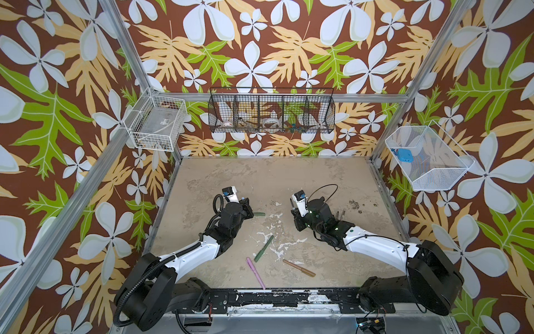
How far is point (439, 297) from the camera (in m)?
0.41
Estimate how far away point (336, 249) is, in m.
0.60
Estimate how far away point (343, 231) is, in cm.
61.0
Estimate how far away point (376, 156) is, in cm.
122.7
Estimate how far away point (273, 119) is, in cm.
99.7
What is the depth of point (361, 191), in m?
1.08
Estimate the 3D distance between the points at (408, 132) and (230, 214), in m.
0.92
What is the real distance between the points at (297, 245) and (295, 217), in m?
0.21
